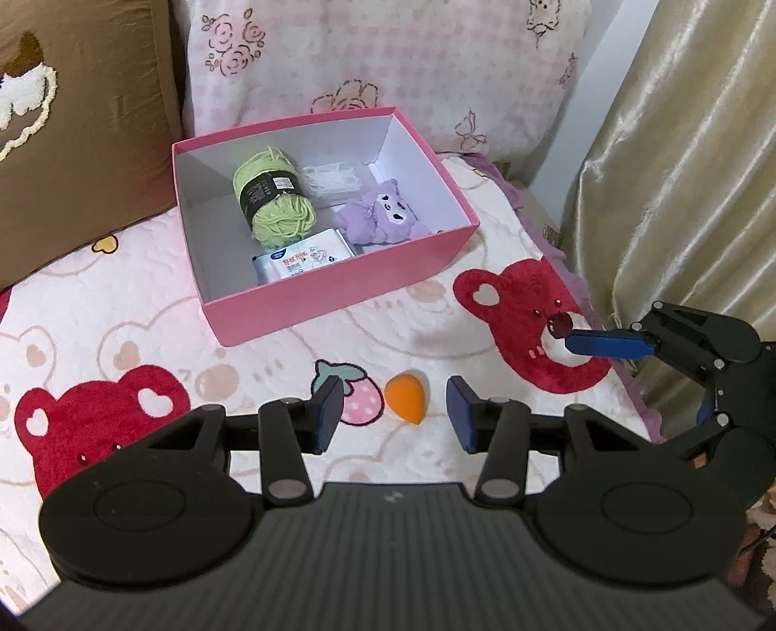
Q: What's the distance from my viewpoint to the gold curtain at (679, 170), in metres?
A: 0.493 m
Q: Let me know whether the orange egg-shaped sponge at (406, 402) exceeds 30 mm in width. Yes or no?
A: yes
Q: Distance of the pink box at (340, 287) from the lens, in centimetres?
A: 31.8 cm
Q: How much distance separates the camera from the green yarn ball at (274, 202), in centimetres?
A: 32.1 cm
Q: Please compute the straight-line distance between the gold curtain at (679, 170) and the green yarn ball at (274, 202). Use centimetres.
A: 68.5 cm
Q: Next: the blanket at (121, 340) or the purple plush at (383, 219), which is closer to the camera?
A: the blanket
